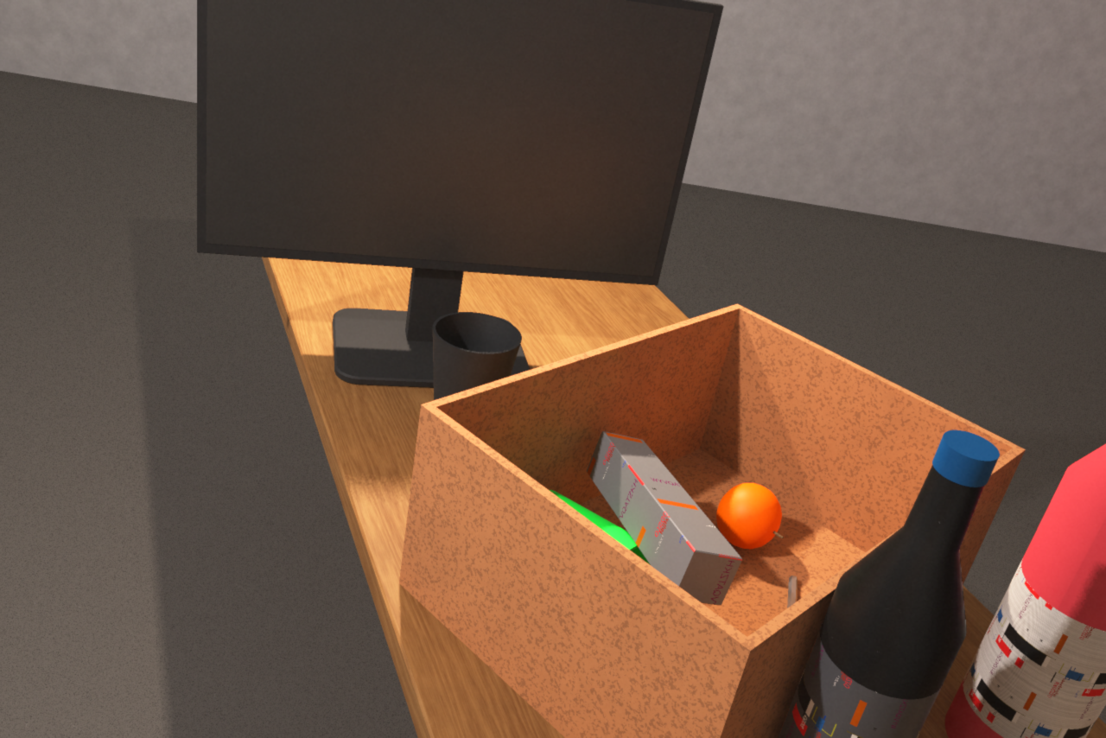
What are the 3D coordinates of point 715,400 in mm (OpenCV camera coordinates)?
(169, 33, 1044)

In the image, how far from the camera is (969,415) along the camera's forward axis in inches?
111.21

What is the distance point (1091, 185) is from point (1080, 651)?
4286 mm

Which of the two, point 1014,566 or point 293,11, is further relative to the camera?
point 1014,566

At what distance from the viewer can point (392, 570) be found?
2.718 ft

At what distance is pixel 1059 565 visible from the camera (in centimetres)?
66.8

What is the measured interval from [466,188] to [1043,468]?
2114 mm

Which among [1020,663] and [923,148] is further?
[923,148]

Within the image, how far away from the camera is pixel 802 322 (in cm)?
320.7

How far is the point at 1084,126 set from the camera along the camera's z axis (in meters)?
4.23

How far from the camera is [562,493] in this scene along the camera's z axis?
3.015 feet

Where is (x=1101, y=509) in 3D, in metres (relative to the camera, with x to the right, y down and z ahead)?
(0.348, 0.089, 0.640)

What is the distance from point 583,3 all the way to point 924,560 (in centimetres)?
67.1

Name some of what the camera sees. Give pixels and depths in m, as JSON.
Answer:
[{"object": "bottle", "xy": [897, 613], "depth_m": 0.565}, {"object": "box", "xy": [663, 518], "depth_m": 0.759}]

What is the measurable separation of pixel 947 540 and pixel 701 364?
0.46m

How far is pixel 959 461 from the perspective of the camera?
1.754 ft

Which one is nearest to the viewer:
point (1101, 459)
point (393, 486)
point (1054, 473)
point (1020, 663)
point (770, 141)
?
point (1101, 459)

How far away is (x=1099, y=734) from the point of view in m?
0.80
